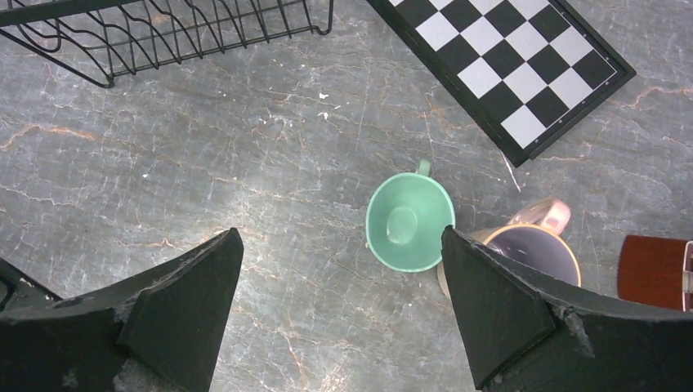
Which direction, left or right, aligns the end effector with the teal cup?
right

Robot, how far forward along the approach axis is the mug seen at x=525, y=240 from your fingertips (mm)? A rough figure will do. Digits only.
85

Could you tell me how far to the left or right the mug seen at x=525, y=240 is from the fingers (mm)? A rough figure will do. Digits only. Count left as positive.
-162

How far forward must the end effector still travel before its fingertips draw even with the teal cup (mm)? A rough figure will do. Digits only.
154

